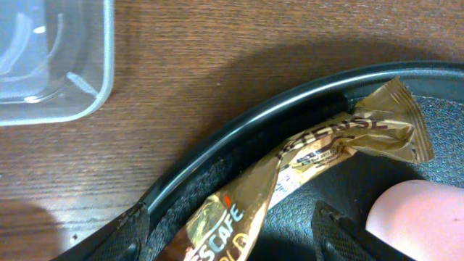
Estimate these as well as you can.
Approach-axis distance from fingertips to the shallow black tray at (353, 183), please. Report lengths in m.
0.040 m.

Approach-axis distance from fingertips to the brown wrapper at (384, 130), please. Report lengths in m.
0.023 m.

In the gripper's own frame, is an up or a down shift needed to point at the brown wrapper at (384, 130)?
Up.

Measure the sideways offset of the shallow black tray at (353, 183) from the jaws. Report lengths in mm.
Right 73 mm.

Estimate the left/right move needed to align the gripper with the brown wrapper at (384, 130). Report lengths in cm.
Right 6.9 cm.

